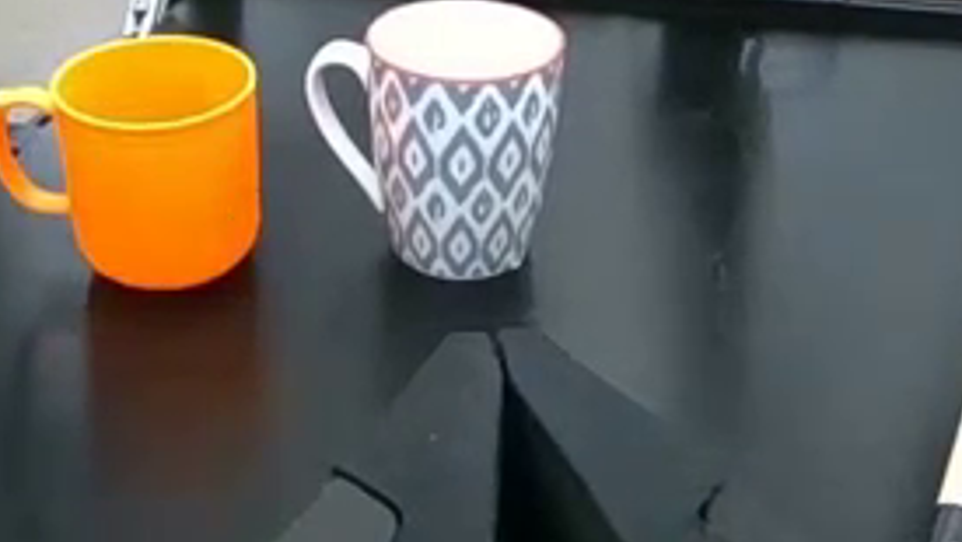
Would the cup at column 456, row 61 go between two walls 22cm apart? Return JSON. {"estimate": true}
Quick one: depth of the cup at column 456, row 61 (cm)? No need to be exact. Return JSON. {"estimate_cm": 45}
